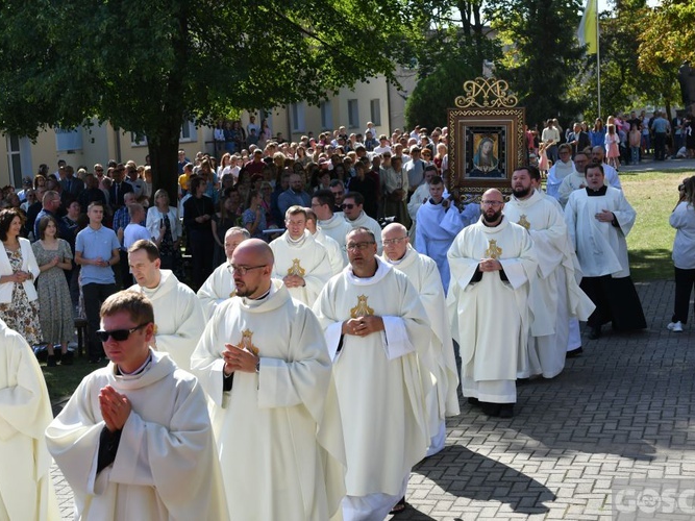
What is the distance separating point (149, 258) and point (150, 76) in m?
8.67

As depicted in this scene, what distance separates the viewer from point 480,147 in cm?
1588

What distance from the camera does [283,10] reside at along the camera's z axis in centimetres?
1879

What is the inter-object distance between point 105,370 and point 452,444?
508 cm

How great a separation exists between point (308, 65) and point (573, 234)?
7946 mm

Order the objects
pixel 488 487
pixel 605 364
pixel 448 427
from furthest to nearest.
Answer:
1. pixel 605 364
2. pixel 448 427
3. pixel 488 487

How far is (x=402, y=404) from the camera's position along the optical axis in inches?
321

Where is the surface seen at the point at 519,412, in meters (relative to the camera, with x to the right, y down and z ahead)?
(1.61, 1.42, 10.85)

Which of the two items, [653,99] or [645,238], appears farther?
[653,99]

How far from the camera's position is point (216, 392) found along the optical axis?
6542mm

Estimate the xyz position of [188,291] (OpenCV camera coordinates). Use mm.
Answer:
(-1164, 224, 8489)

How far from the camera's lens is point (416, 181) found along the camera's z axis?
77.0 ft

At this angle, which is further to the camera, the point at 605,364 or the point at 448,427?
the point at 605,364

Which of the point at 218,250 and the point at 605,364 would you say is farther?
the point at 218,250

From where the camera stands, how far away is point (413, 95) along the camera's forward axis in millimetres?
41116

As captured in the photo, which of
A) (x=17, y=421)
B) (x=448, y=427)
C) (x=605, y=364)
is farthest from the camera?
(x=605, y=364)

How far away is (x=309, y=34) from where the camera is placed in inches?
804

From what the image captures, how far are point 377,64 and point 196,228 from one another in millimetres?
5367

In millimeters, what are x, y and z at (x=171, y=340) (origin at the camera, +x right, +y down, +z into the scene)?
(-1251, 566, 8263)

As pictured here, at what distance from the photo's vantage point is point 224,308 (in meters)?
6.77

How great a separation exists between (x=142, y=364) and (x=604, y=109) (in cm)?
4789

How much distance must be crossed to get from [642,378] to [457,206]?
4.49 meters

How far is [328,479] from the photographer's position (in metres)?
6.88
